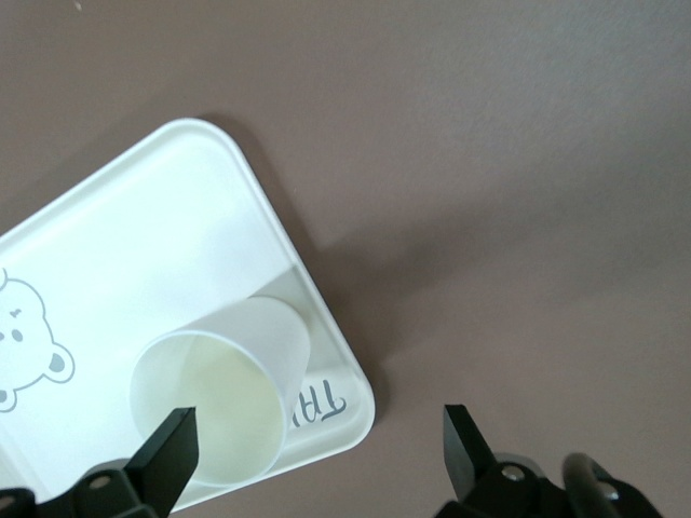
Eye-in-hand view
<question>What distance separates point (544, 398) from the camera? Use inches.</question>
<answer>Its depth is about 9.6 in.</answer>
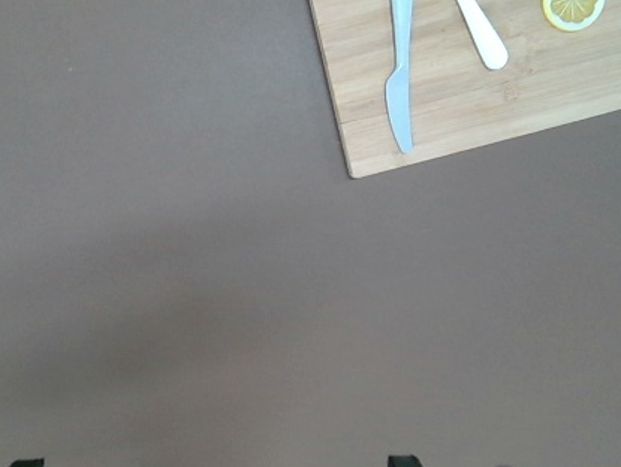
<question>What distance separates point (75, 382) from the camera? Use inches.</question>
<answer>Its depth is about 23.3 in.</answer>
